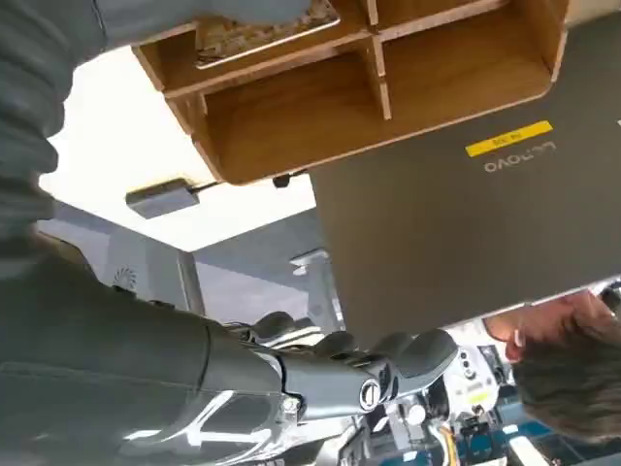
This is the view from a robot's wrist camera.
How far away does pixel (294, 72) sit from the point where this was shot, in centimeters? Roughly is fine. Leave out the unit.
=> 25
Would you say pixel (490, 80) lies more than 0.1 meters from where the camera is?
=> yes
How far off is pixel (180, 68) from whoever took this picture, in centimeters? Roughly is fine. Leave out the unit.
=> 20
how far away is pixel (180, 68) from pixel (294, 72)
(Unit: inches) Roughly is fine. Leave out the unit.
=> 3
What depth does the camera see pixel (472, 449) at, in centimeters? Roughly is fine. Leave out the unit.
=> 187
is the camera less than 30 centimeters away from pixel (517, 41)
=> yes
